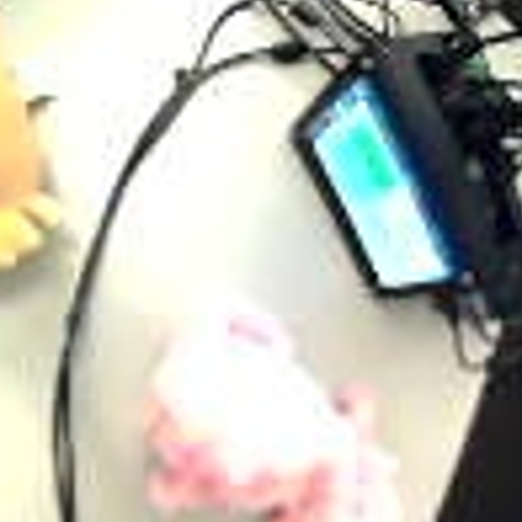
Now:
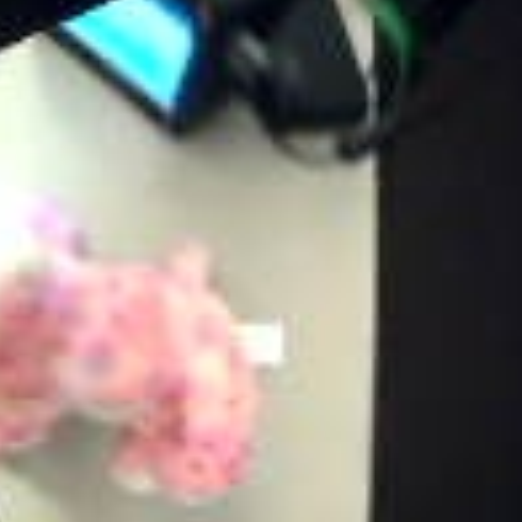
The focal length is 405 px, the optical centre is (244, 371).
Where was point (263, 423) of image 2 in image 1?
[357, 518]
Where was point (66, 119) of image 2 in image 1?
[302, 248]
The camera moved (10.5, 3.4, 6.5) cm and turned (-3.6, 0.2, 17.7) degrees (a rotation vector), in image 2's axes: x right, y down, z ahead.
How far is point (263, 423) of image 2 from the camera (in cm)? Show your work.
In image 1: (357, 518)
Lens distortion: too large to triangulate
Depth ≈ 24.3 cm
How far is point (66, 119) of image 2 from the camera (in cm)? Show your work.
In image 1: (302, 248)
Lens distortion: too large to triangulate
Depth ≈ 18.4 cm
